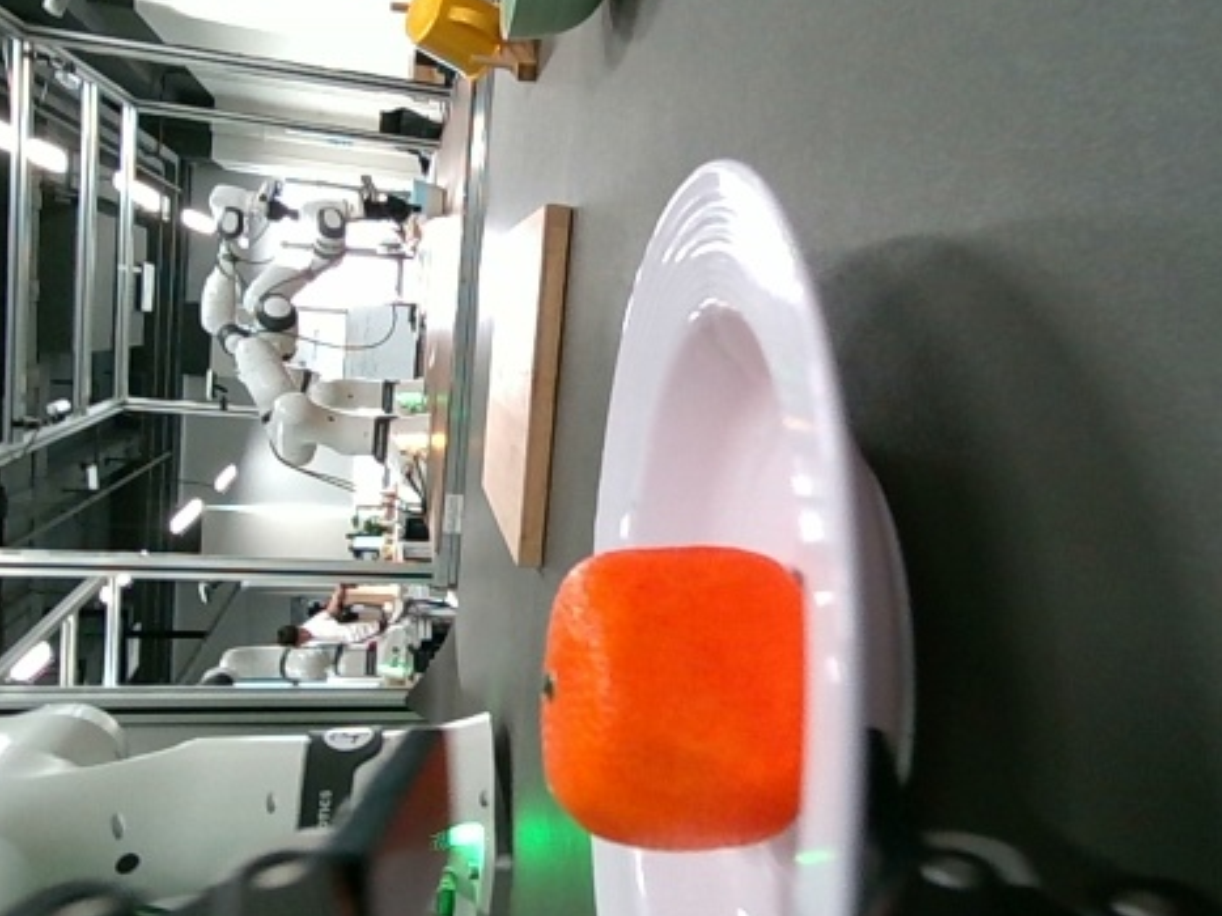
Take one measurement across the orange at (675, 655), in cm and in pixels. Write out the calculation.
Physical size ≈ 5.8 cm
Edge pixels: (675, 548), (675, 851)
Size in the image = 851 - 548 = 303 px
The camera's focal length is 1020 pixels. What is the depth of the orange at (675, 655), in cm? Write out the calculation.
Distance = focal length × physical size / size in the image = 1020 × 5.8 / 303 = 19.5 cm
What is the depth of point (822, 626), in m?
0.14
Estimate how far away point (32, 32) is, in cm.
277.8
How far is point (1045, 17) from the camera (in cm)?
16.9
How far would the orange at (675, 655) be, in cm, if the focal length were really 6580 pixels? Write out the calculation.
Distance = focal length × physical size / size in the image = 6580 × 5.8 / 303 = 126.0 cm
